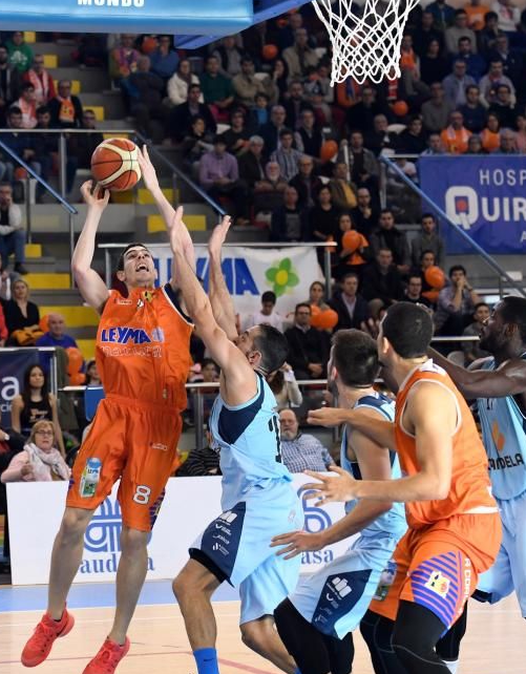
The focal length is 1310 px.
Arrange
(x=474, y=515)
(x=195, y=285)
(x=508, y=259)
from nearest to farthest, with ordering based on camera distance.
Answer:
(x=474, y=515) < (x=195, y=285) < (x=508, y=259)

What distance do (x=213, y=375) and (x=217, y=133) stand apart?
4745mm

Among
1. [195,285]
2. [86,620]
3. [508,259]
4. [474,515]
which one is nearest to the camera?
[474,515]

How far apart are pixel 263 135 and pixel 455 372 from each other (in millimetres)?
11481

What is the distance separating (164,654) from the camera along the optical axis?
26.5 ft

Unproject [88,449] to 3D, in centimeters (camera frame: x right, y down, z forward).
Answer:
(-90, 58, 677)

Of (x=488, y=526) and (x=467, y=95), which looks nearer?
(x=488, y=526)

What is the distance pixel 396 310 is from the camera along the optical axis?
4869 millimetres

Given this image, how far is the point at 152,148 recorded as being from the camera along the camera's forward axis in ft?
52.5

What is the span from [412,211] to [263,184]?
1.91m

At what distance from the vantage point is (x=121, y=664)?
25.7 feet

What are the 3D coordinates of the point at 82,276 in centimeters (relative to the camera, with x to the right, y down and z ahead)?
(-95, -32, 692)

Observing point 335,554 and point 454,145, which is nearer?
point 335,554

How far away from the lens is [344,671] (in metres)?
5.54

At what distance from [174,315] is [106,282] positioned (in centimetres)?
763

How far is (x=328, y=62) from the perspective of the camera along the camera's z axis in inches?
723

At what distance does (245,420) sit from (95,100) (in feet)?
41.2

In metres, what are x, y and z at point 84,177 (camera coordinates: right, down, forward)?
(-2.07, -1.85, 15.25)

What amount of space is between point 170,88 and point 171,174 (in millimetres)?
1615

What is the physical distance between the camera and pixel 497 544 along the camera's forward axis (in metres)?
4.84

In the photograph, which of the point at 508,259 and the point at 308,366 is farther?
the point at 508,259

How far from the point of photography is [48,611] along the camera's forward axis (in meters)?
6.80

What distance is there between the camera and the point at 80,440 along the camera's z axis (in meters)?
12.7
